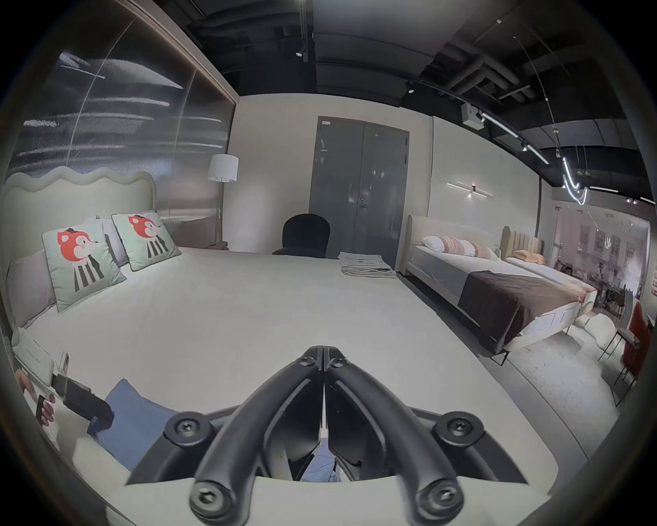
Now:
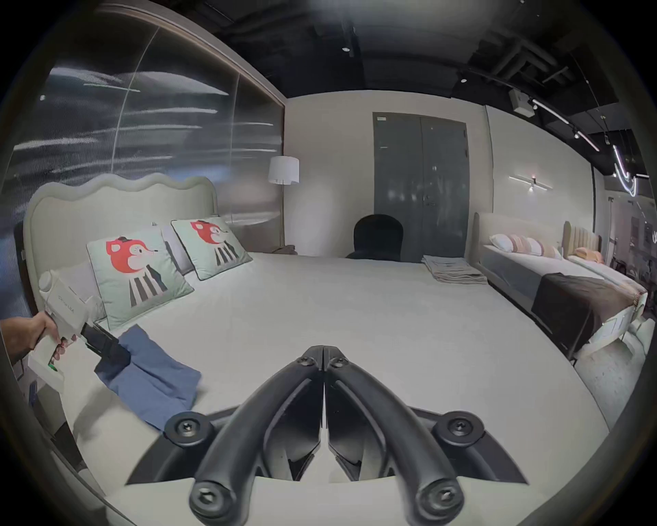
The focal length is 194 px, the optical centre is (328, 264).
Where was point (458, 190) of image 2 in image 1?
[393, 194]
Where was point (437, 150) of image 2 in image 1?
[376, 155]
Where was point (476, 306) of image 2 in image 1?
[373, 297]
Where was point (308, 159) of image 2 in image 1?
[249, 158]
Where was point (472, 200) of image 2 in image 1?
[407, 204]
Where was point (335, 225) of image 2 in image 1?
[270, 223]
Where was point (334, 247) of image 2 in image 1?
[265, 243]
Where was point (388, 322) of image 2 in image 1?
[276, 306]
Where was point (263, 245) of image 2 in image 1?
[200, 241]
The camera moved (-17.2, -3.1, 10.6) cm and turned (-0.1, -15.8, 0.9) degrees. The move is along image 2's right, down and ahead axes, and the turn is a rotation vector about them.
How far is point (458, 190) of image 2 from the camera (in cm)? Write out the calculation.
In image 1: (393, 194)
Lens distortion: too large to triangulate
Depth by eye ≈ 224.6 cm
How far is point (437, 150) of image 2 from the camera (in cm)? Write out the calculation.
In image 1: (376, 155)
Lens distortion: too large to triangulate
Depth by eye ≈ 216.3 cm
